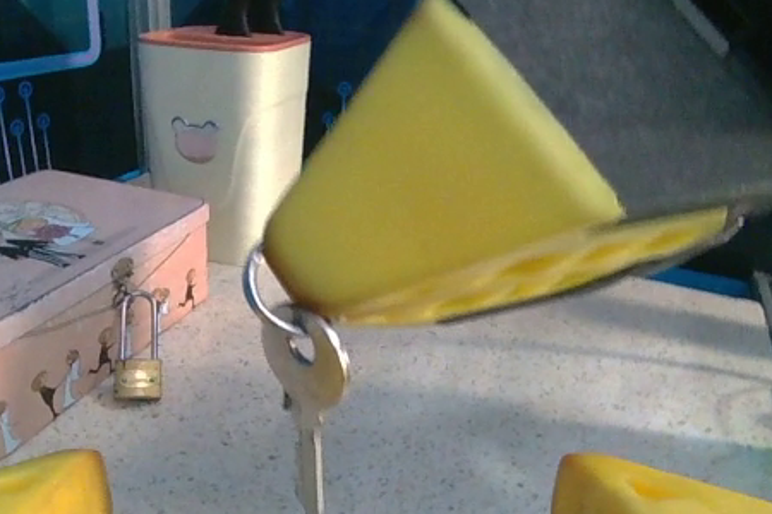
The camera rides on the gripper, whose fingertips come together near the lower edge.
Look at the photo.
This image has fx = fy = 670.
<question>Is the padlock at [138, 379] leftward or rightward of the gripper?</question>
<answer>Left.</answer>
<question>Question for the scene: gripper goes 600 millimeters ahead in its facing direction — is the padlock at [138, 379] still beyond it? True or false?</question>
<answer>False.</answer>
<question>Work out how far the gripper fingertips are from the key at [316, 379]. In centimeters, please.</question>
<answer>1.6 centimeters.</answer>
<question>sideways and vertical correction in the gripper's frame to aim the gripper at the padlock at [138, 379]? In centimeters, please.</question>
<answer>Left: 12.3 centimeters, down: 19.9 centimeters.</answer>
